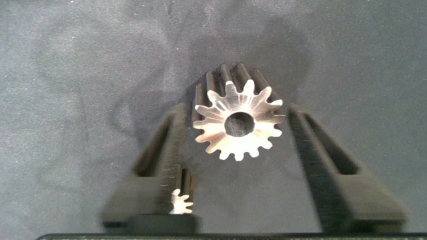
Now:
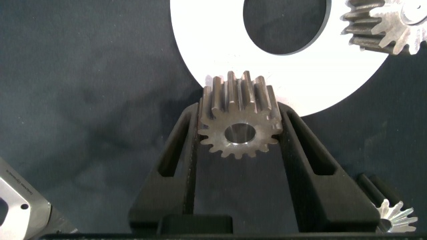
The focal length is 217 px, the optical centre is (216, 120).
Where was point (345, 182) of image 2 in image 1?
on the gripper
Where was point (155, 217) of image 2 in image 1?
on the gripper
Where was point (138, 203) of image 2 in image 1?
on the gripper
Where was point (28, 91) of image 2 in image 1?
out of view
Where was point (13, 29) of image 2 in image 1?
out of view
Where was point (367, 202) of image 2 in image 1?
on the gripper
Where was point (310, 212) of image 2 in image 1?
on the gripper
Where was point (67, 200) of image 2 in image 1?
out of view
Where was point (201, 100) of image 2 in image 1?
on the gripper
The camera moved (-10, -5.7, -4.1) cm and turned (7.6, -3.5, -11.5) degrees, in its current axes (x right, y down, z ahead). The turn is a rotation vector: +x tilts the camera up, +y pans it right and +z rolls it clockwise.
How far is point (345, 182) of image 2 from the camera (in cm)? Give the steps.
In image 1: it moves with the camera, so can't triangulate
Depth ≈ 7.1 cm
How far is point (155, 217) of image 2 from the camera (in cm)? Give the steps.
In image 1: it moves with the camera, so can't triangulate
Depth ≈ 6.3 cm
